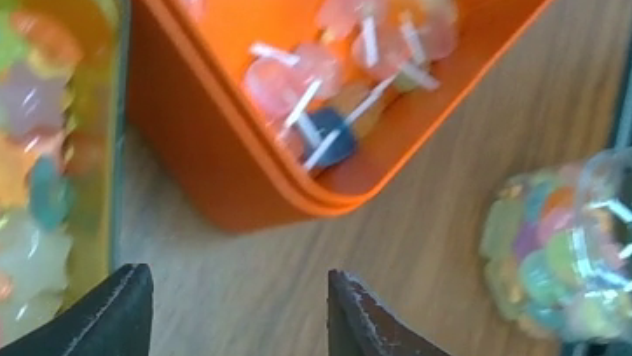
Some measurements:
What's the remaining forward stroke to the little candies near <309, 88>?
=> 113 mm
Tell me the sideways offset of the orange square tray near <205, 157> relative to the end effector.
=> 13 mm left
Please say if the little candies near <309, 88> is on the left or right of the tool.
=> right
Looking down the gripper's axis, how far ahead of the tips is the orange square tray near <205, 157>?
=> 60 mm
